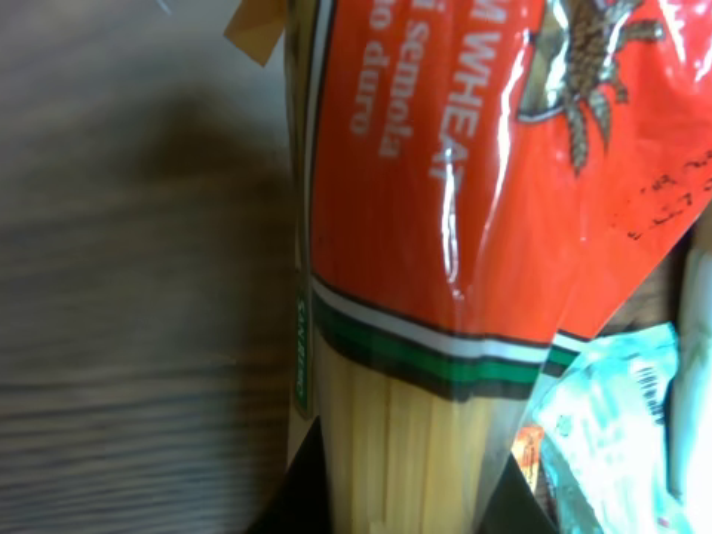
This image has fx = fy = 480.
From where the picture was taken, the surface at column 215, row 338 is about 18 cm away.
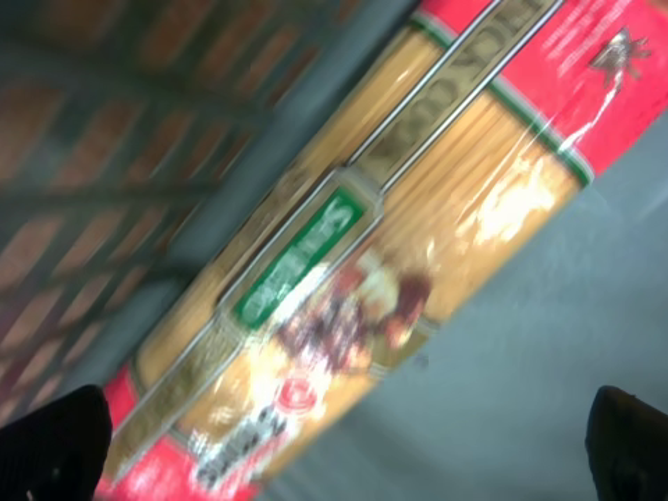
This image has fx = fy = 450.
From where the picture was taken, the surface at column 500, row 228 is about 16 cm away.
